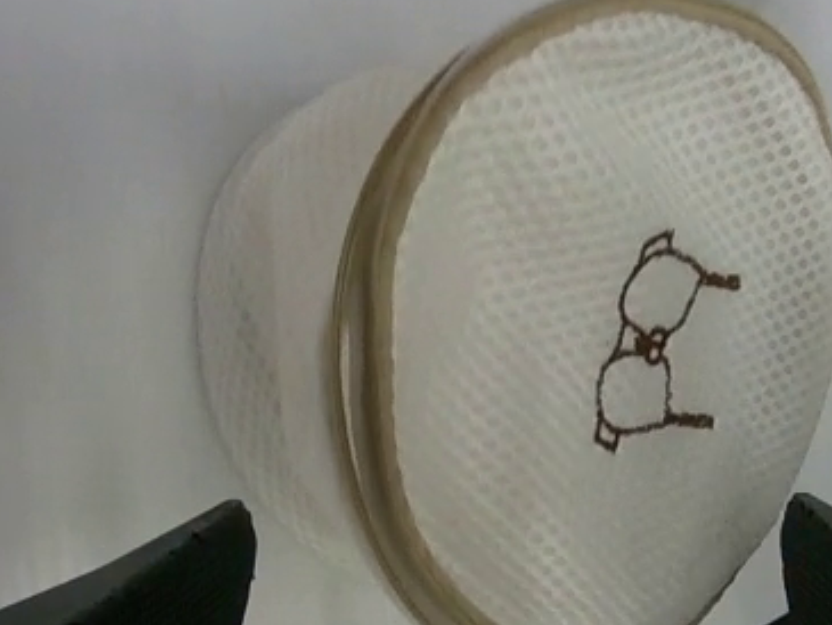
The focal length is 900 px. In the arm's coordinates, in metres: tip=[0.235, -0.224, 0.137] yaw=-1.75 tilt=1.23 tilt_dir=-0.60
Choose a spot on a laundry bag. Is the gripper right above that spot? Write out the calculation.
Laundry bag: at (621, 311)
Going straight down, the gripper lands at: (132, 529)
Gap right in the image ≈ 0.059 m
Gap up in the image ≈ 0.050 m
Image right, in the arm's axes = (cos(yaw), sin(yaw)) = (cos(-1.75), sin(-1.75)) = (-0.178, -0.984)
Image up, in the arm's axes = (-sin(yaw), cos(yaw)) = (0.984, -0.178)
Move = gap right × image right + gap up × image up = 0.059 × (-0.178, -0.984) + 0.050 × (0.984, -0.178) = (0.039, -0.067) m
Goal = tip + move = (0.235, -0.224) + (0.039, -0.067) = (0.274, -0.291) m
Distance to move = √(0.039² + (-0.067)²) = 0.078 m
Lined up (within 0.02 m)? 0.078 ≥ 0.02, so no
